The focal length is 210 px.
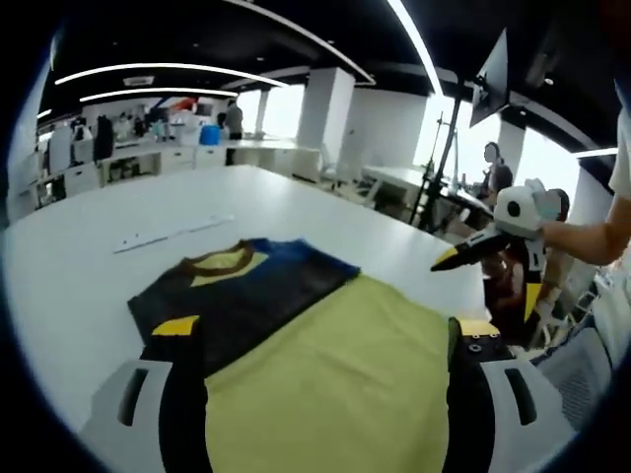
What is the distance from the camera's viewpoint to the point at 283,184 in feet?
2.716

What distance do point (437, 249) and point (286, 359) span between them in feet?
1.632

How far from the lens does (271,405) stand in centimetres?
13.8

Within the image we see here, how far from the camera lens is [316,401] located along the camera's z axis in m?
0.151

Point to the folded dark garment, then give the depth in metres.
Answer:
[242,291], 0.264 metres

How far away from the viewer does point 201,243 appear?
0.350 m

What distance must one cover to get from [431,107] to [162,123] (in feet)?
20.475

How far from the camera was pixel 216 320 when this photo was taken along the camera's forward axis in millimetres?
208

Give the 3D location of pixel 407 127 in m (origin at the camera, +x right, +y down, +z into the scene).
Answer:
(1.817, -2.292, 3.921)

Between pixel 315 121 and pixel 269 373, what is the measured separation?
179.77 inches

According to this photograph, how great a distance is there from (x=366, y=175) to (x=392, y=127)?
8.537ft

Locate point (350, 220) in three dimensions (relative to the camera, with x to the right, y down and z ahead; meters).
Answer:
(0.074, -0.035, 0.598)

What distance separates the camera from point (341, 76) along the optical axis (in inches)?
139.35

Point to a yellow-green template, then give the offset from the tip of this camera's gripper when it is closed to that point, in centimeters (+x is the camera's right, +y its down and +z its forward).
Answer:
[336,383], offset (1.5, 10.4, 4.9)

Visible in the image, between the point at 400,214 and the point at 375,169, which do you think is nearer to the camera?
the point at 375,169

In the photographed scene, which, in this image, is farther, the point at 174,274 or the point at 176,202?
the point at 176,202

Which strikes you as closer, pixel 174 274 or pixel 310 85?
pixel 174 274

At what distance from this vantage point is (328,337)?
0.750 ft

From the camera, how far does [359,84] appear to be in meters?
4.068
